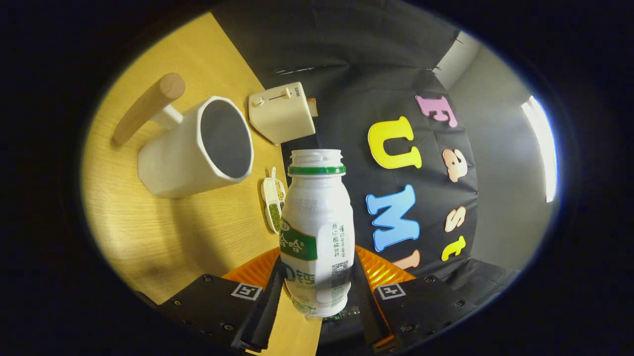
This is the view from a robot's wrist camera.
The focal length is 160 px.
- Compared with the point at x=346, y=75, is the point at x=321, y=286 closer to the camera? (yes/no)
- yes
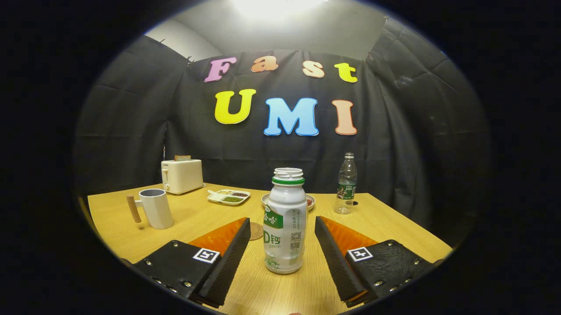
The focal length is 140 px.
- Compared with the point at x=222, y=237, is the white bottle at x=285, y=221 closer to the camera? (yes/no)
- no
